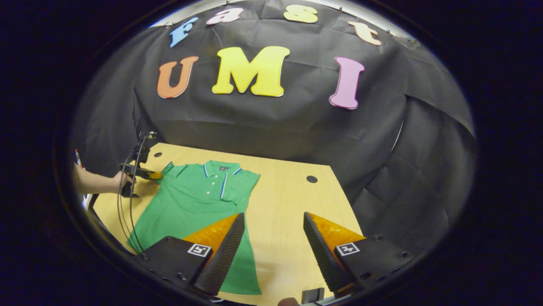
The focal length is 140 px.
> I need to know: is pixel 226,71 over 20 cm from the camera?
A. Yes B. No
A
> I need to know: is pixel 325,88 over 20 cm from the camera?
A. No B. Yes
B
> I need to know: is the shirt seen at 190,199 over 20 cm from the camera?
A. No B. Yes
B
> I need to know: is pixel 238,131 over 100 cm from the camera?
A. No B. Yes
A
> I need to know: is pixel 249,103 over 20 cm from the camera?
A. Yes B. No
A
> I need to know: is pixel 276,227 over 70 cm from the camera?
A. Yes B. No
B
